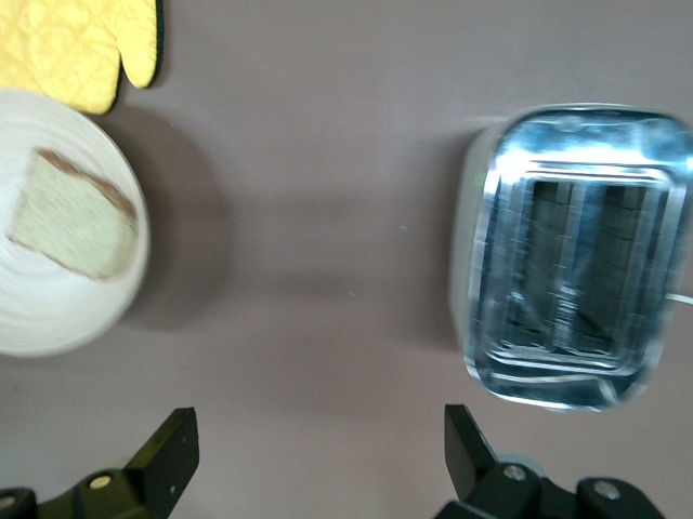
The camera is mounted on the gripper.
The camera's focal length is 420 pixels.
**Self-check: in my camera frame, up or down to aim at the toaster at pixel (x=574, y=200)?**
up

**How far does the hand need to go straight ahead to be even with the toaster in meters? Number only.**
0.167

**From the jaws, how far left or right is the toaster in meters? Number only. Count right as positive.**
+0.186

